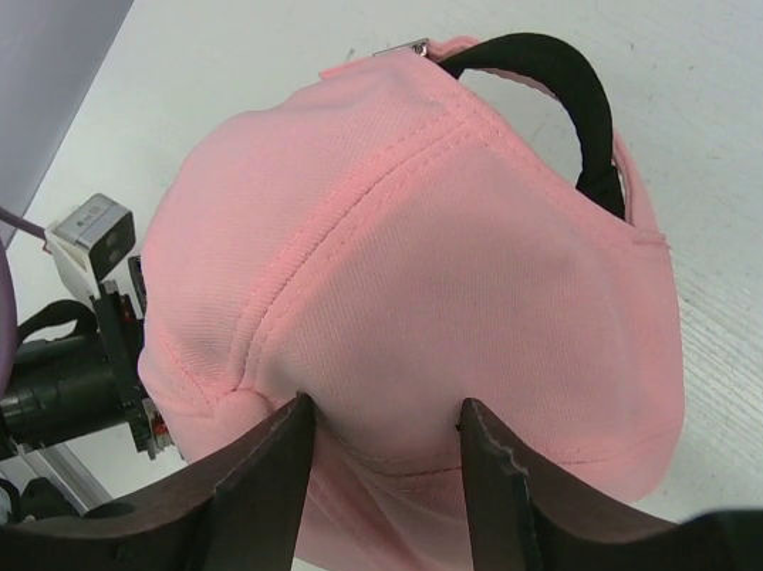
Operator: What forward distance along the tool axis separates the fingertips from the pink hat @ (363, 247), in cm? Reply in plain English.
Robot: Counting only the direction the gripper points, the pink hat @ (363, 247) is ahead of the jaw tips by 2.2 cm.
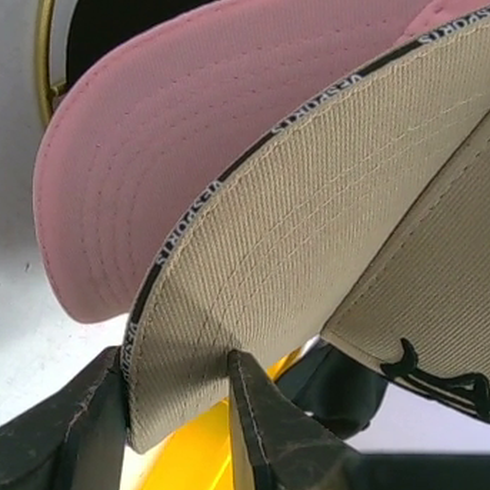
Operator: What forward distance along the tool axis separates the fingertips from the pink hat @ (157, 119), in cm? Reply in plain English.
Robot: Counting only the direction the gripper points, the pink hat @ (157, 119) is ahead of the jaw tips by 5.1 cm.
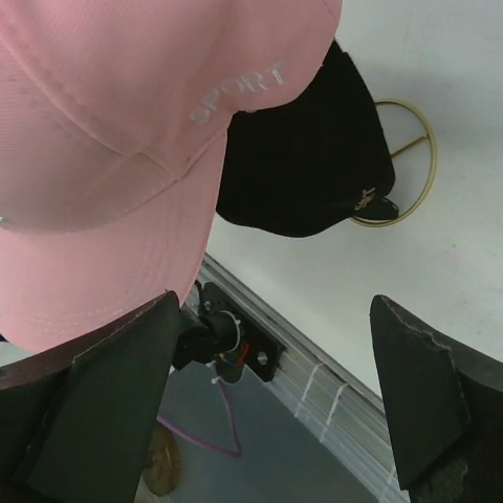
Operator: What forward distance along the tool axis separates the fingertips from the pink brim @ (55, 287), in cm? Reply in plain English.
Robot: Counting only the direction the gripper points, the pink brim @ (55, 287) is ahead of the jaw tips by 3.0 cm.
